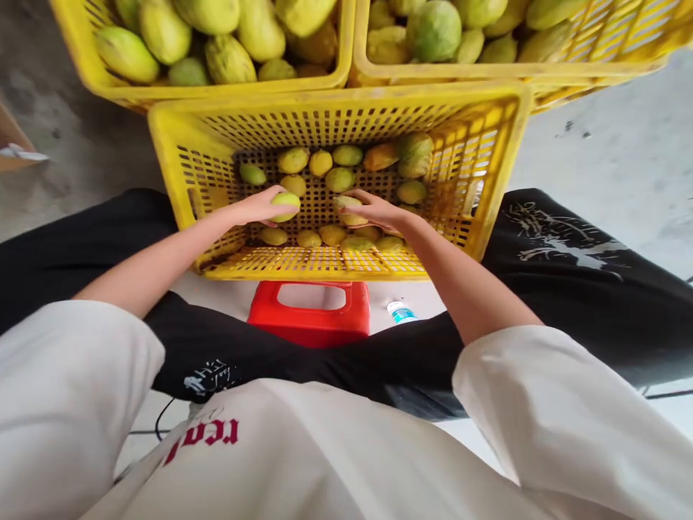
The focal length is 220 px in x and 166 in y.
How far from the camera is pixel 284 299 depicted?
0.69m

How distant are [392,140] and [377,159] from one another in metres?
0.05

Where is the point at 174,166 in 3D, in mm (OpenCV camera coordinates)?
(-262, -191, 305)

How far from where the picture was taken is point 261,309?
0.44 metres

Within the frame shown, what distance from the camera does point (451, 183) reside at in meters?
0.46

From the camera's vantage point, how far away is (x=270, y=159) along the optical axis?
0.52 metres

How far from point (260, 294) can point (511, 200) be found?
54.5 cm

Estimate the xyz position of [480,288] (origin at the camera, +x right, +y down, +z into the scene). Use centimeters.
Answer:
(12.1, 3.5, 23.2)

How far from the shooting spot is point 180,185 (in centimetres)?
31.8

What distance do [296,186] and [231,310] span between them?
0.55m

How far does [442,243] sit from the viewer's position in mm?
296

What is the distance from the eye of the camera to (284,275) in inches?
15.67

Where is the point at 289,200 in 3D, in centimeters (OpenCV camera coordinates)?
(-9.9, -13.7, 37.7)

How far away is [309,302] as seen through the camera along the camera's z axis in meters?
0.70

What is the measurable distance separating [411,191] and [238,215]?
1.295 ft

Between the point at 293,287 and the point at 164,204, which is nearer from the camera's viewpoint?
the point at 164,204

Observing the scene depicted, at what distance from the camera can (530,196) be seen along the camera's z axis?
438mm

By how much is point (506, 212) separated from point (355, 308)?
0.36m

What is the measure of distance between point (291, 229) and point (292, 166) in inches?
7.83
